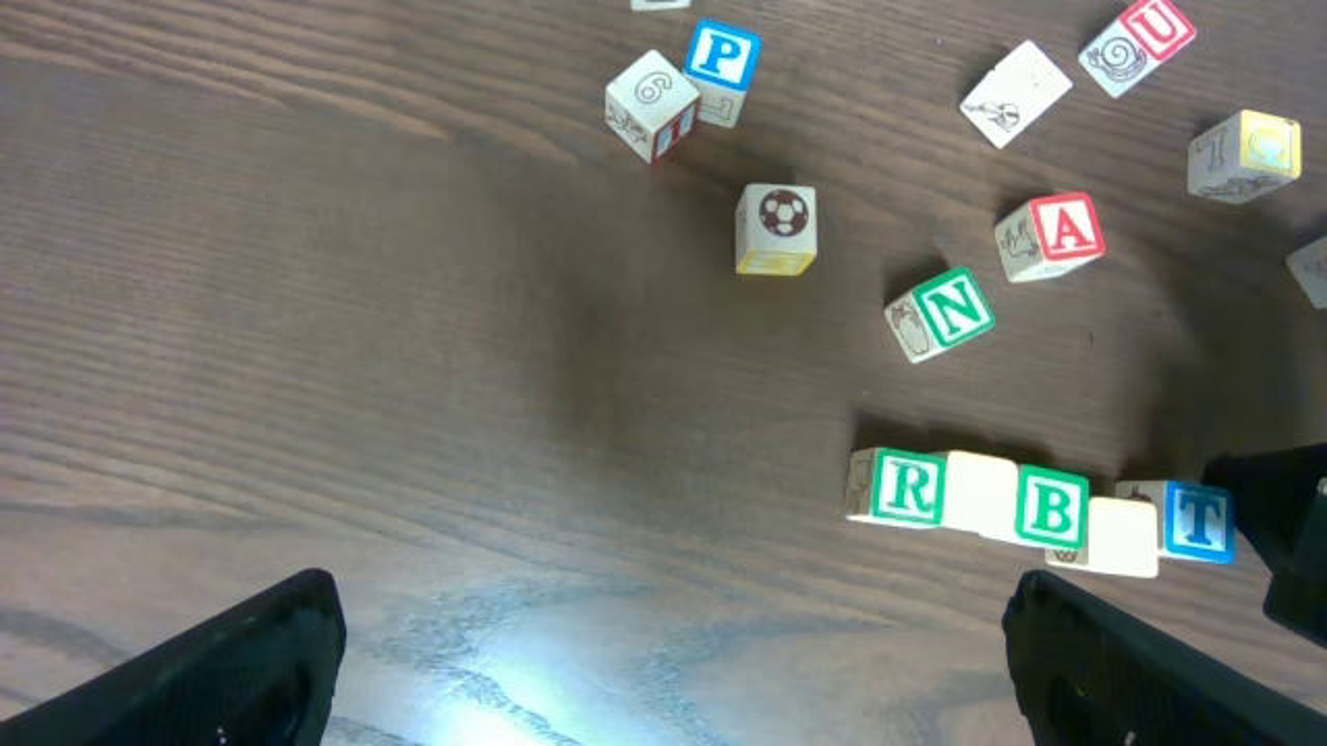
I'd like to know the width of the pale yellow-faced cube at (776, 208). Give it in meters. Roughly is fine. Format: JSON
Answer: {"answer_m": 0.03}
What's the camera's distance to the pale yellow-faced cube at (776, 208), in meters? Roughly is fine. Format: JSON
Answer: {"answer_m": 0.28}
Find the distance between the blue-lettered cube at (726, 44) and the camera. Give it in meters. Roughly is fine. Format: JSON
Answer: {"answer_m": 0.30}
